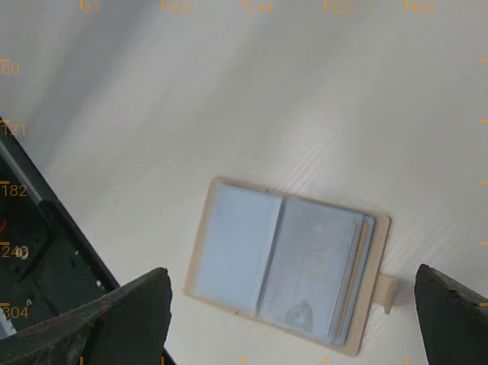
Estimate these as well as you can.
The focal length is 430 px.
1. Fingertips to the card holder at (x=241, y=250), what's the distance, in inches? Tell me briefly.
The distance from the fingertips to the card holder at (x=241, y=250) is 8.3in.
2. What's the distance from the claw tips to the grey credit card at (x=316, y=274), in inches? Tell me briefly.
The straight-line distance between the gripper tips and the grey credit card at (x=316, y=274) is 6.7in.
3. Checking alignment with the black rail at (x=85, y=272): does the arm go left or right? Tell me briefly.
To bring the tool in line with the black rail at (x=85, y=272), nudge it left.
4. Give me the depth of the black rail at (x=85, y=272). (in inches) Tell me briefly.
From where the picture was taken, the black rail at (x=85, y=272) is about 16.6in away.
